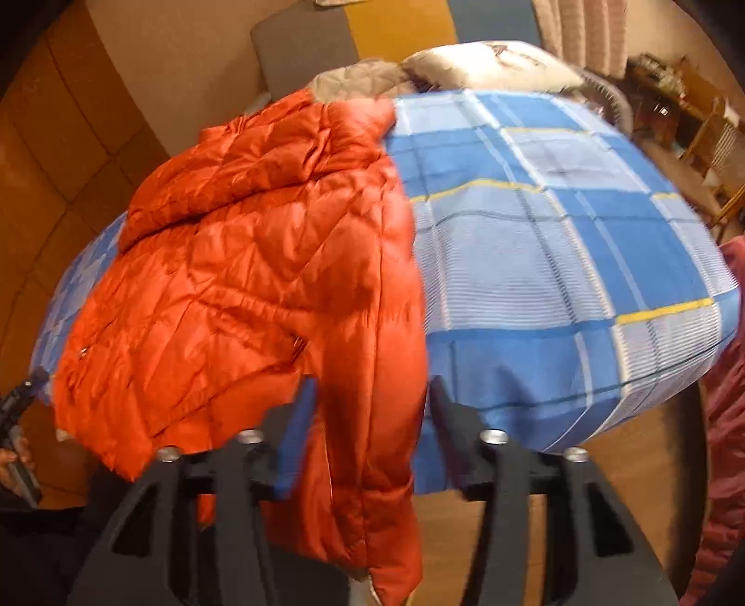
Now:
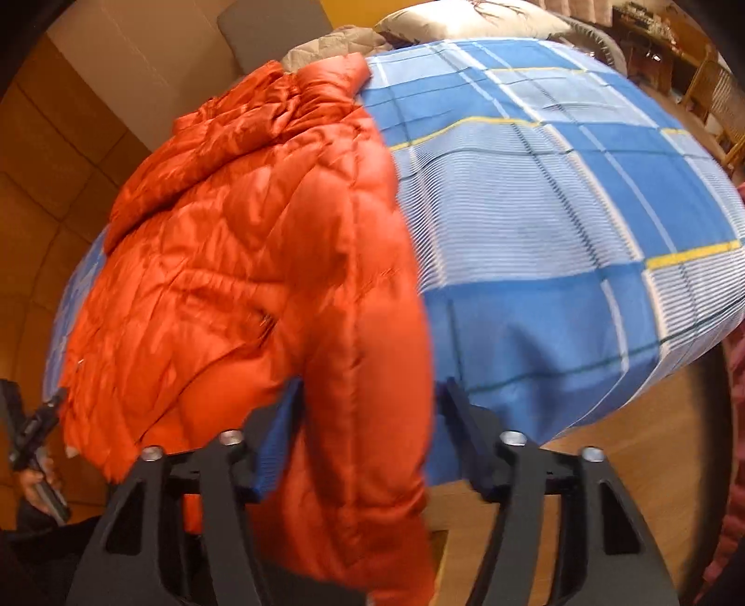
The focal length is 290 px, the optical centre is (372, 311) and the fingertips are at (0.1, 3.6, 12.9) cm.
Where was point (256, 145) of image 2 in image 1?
[289, 181]
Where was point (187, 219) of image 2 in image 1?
[218, 238]
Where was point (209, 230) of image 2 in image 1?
[239, 252]
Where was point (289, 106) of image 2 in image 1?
[320, 141]
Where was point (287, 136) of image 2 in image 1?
[319, 175]
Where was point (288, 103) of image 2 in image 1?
[319, 138]
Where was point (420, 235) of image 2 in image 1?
[431, 283]
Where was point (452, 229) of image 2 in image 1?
[457, 282]
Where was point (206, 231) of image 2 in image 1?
[236, 252]
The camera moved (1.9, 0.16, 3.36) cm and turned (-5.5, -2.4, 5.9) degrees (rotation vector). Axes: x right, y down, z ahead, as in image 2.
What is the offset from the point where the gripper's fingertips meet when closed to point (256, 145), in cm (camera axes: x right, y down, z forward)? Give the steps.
Match in image 1: (289, 181)
Lens distortion: too large to triangulate
Depth ≈ 21.0 cm
Right of the camera ≈ -10.2 cm
Down from the camera ≈ -14.7 cm
Offset = (right, down, depth) − fingertips = (-10.2, -14.7, 21.0) − (0.1, 3.6, 12.9) = (-10.3, -18.3, 8.1) cm
Between the fingers? no
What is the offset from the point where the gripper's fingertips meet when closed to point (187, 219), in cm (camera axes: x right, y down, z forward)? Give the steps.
Match in image 1: (218, 238)
Lens distortion: too large to triangulate
Depth ≈ 19.3 cm
Right of the camera ≈ -15.2 cm
Down from the camera ≈ -7.6 cm
Offset = (right, down, depth) − fingertips = (-15.2, -7.6, 19.3) − (0.1, 3.6, 12.9) = (-15.3, -11.2, 6.4) cm
Between the fingers? no
